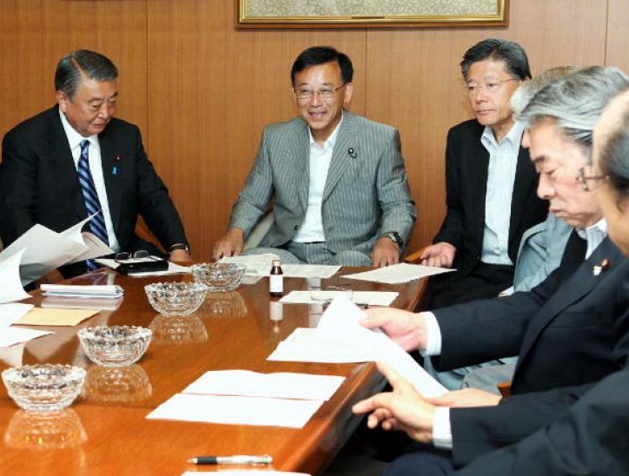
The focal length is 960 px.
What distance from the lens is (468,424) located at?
201cm

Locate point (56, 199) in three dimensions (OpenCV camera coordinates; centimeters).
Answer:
(-133, -20, 497)

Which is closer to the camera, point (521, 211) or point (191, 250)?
point (521, 211)

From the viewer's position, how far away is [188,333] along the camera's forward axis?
2837 millimetres

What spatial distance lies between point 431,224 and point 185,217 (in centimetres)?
169

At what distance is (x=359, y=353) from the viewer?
2.56 m

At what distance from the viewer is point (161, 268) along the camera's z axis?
13.1 ft

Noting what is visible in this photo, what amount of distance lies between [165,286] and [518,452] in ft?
5.82

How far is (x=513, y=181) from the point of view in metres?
4.94

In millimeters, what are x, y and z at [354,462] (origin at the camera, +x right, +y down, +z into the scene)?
(147, 817, 3493)

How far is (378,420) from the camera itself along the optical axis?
2116 millimetres

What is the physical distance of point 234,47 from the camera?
20.7ft

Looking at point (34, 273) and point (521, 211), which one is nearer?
point (34, 273)

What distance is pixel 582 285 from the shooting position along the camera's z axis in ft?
8.12

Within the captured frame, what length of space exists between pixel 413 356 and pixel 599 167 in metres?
2.43

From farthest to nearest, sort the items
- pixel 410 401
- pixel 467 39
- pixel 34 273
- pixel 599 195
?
pixel 467 39 → pixel 34 273 → pixel 410 401 → pixel 599 195

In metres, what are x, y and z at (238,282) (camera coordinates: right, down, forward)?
(-0.28, 0.17, 3.59)

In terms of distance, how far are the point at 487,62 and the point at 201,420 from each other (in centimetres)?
338

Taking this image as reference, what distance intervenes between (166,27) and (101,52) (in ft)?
1.60

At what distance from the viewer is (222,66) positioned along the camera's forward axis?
20.9ft

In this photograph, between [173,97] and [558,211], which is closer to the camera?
[558,211]

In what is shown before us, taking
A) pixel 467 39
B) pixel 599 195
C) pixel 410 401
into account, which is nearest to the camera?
pixel 599 195

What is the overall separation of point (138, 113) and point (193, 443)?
16.1ft
